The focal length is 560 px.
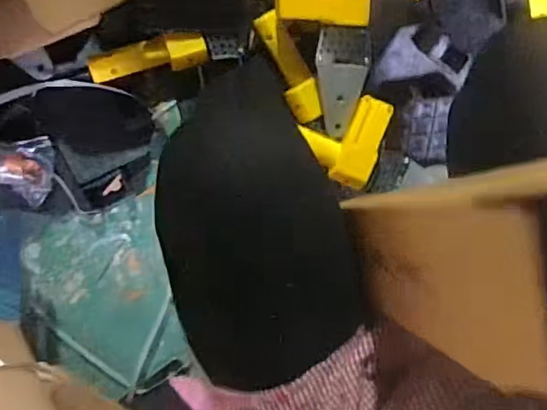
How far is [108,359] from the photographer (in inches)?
30.19

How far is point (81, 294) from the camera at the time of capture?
0.77 meters

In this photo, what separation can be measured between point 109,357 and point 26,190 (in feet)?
0.80

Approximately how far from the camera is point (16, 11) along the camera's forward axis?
1.992ft

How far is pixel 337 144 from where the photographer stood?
0.72m

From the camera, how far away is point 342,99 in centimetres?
71.9

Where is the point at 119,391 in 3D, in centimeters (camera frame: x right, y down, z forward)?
(-20.7, 25.5, 77.6)

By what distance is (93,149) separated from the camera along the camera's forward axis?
29.39 inches

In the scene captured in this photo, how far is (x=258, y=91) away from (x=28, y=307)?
42.0 centimetres

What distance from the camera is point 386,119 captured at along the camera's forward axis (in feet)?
2.36

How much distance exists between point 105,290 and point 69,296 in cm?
4.7

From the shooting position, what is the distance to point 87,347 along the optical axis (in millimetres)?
770

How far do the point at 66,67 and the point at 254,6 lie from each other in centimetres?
24.9

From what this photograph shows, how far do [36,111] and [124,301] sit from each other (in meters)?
0.27

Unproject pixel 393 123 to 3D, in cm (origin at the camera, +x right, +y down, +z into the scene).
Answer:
(15.9, -10.7, 72.9)

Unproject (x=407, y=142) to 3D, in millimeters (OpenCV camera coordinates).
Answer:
(181, -83, 739)

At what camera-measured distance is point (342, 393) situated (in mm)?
391
